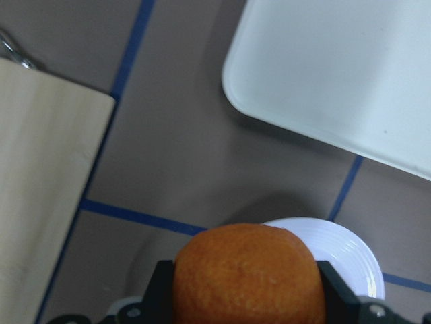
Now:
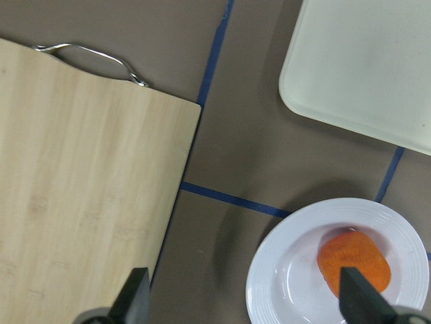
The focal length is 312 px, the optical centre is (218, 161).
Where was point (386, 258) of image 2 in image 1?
hidden
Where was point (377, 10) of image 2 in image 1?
out of view
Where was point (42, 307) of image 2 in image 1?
out of view
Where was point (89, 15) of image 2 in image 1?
out of view
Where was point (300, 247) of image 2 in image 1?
hidden
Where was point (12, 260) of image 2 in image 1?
out of view
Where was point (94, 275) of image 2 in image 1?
out of view
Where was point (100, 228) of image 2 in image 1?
out of view
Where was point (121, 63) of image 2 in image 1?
out of view
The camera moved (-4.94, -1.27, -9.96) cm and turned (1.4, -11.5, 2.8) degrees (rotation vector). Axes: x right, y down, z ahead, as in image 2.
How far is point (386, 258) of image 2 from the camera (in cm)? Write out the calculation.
Match in image 1: hidden, so can't triangulate
Estimated depth ≈ 39.0 cm
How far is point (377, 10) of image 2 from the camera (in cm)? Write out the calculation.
Match in image 1: out of view, so can't triangulate
Estimated depth ≈ 34.3 cm
